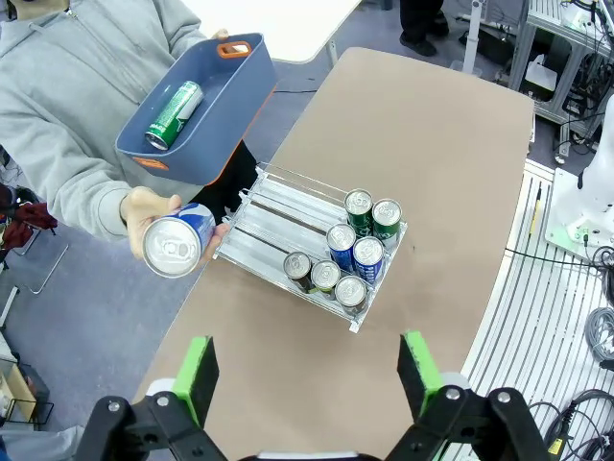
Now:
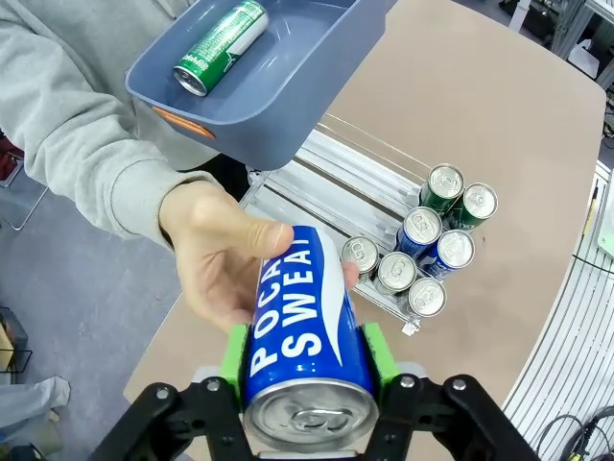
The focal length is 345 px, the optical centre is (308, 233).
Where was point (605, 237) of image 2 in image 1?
[553, 232]
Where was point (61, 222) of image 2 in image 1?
[77, 285]
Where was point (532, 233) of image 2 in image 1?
[461, 236]
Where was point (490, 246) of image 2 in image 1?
[421, 252]
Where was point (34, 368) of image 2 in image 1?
[56, 420]
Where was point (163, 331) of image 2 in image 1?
[161, 349]
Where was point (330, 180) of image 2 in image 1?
[283, 217]
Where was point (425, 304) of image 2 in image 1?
[349, 297]
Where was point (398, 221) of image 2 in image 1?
hidden
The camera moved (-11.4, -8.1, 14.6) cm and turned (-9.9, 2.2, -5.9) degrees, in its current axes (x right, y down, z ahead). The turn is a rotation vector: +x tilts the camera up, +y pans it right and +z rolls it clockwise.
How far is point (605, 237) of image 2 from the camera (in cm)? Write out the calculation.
Same point in image 1: (553, 232)
Lens distortion: too large to triangulate
Estimated depth ≈ 63.1 cm
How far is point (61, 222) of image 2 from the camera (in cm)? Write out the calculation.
Same point in image 1: (77, 285)
Lens distortion: too large to triangulate
Estimated depth ≈ 172.0 cm
